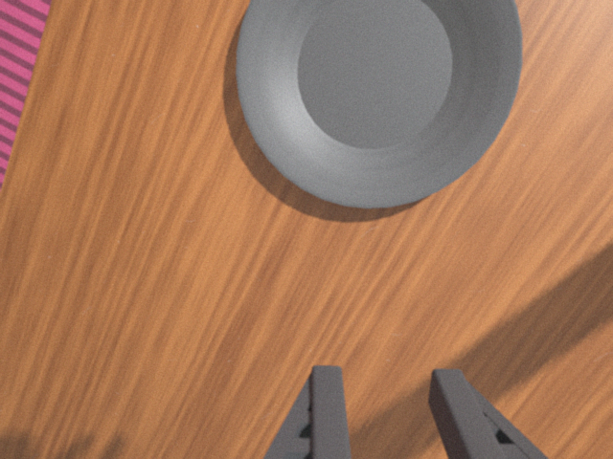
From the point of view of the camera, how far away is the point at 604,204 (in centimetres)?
33.4

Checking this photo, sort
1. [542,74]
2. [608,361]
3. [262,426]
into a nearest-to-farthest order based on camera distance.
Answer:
[542,74] < [608,361] < [262,426]

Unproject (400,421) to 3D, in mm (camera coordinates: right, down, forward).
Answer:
(83, 169, 407)

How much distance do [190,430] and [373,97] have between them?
1.185 ft

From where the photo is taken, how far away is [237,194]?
395 millimetres

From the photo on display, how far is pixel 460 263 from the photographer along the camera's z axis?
366 mm

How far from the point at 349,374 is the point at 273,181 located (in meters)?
0.18

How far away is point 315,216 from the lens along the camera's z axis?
0.38 metres

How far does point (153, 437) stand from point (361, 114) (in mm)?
379

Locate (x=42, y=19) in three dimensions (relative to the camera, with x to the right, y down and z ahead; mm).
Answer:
(-687, -547, 1204)

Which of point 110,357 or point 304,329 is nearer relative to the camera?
point 304,329

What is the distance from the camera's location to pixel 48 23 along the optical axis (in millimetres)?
398

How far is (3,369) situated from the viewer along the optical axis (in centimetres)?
49.7

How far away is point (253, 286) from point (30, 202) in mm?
233

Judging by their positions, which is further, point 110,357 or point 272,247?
point 110,357

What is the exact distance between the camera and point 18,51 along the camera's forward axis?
1239 mm

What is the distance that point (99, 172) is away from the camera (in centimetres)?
41.9
